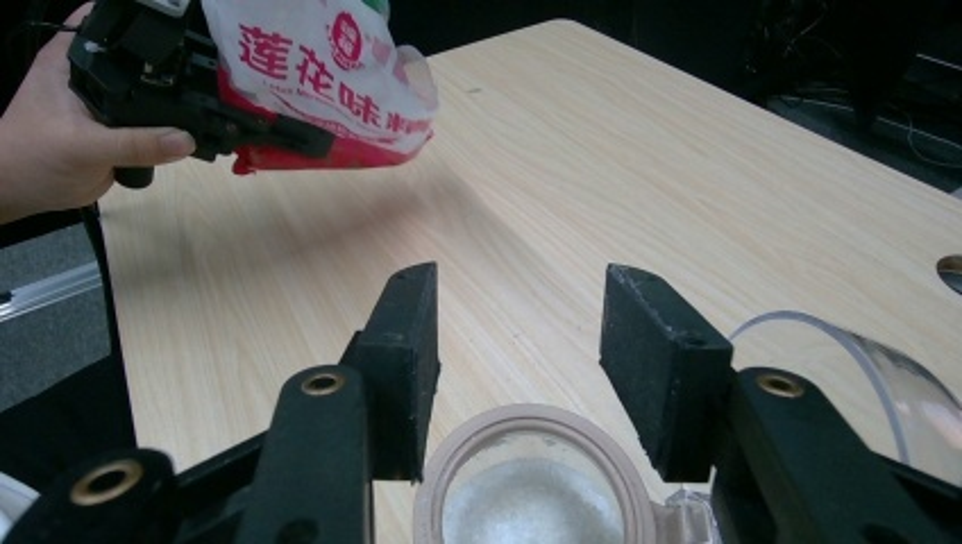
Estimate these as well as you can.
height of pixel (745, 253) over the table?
0 millimetres

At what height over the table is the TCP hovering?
178 millimetres

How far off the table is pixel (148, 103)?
136 millimetres

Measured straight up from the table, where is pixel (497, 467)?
58 millimetres

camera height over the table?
265 millimetres

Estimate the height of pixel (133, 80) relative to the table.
148 millimetres

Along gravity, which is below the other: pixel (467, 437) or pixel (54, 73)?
Pixel (467, 437)

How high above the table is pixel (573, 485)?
61 millimetres

